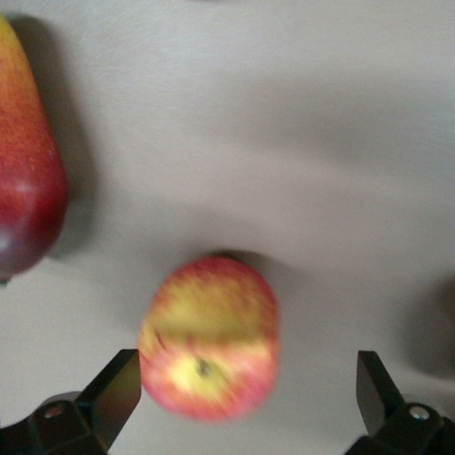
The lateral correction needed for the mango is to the left.
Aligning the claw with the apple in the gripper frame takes 1.6 cm to the left and 1.1 cm up.
